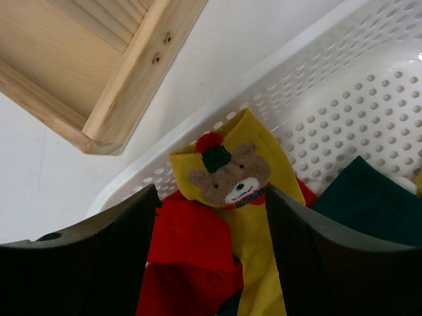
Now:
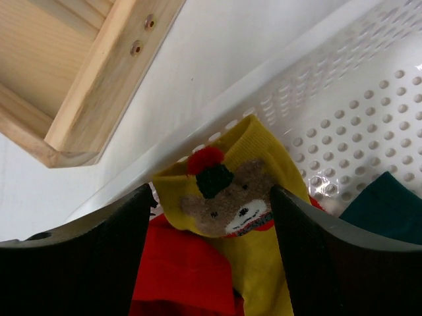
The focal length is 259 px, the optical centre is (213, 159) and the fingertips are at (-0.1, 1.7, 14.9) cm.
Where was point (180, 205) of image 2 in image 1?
[189, 177]
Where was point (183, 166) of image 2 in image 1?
[192, 146]
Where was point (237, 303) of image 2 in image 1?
[236, 265]
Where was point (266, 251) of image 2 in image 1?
[260, 224]
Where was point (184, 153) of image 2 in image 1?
[194, 138]
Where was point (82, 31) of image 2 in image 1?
[115, 44]
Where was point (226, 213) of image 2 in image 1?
[225, 186]
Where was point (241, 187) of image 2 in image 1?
[238, 166]
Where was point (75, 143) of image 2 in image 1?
[105, 134]
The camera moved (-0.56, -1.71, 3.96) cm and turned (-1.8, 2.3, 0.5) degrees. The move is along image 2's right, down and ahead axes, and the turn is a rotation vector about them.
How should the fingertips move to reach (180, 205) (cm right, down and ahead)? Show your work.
Same point in image 1: (189, 177)
Lens distortion: small
Corrected for the turn = (189, 177) rotated by (1.8, -2.3, -0.5) degrees = (179, 169)
Disparity in y = 169 - 205 = -36 px
Pixels from centre = 169 - 159 = 10 px
Depth = (focal length * move down - pixels from centre * move ahead) / disparity = (259 * (-1.71) - 10 * 3.96) / (-36) = (-442.89 - 39.6) / (-36) = -482.49 / (-36) = 13.4 cm
Right of the camera = (x - centre x) * depth / focal length = (180 - 213) * 13.4 / 259 = -1.7 cm
Down from the camera = (y - centre y) * depth / focal length = (205 - 159) * 13.4 / 259 = 2.4 cm
Offset = (right, down, depth) - fingertips = (-1.7, 2.4, 13.4) - (-0.1, 1.7, 14.9) = (-1.6, 0.7, -1.5) cm
Is that point where the fingertips would close? yes
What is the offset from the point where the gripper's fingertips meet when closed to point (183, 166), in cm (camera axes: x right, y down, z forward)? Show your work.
Same point in image 1: (192, 146)
Lens distortion: small
Corrected for the turn = (192, 146) rotated by (1.8, -2.3, -0.5) degrees = (181, 138)
Disparity in y = 138 - 166 = -28 px
Pixels from centre = 138 - 159 = -21 px
Depth = (focal length * move down - pixels from centre * move ahead) / disparity = (259 * (-1.71) - (-21) * 3.96) / (-28) = (-442.89 - (-83.16)) / (-28) = -359.73 / (-28) = 12.8 cm
Right of the camera = (x - centre x) * depth / focal length = (183 - 213) * 12.8 / 259 = -1.5 cm
Down from the camera = (y - centre y) * depth / focal length = (166 - 159) * 12.8 / 259 = 0.3 cm
Offset = (right, down, depth) - fingertips = (-1.5, 0.3, 12.8) - (-0.1, 1.7, 14.9) = (-1.4, -1.4, -2.1) cm
Is that point where the fingertips would close? no
